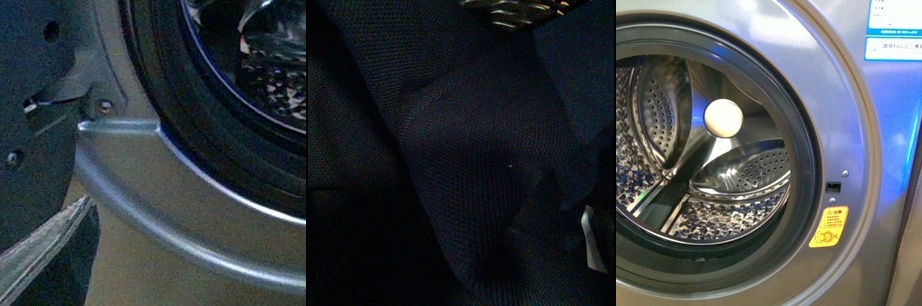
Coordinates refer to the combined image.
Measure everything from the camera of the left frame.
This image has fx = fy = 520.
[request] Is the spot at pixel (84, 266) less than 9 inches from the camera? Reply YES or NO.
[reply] YES
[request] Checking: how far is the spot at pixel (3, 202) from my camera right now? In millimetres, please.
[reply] 318 millimetres
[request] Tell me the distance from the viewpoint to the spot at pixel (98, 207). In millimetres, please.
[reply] 440 millimetres
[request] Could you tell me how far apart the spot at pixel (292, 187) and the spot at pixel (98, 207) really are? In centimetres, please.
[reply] 16.0 centimetres
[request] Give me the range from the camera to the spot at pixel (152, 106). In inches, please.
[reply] 15.2 inches
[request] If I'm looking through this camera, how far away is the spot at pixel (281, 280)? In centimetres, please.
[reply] 46.5 centimetres
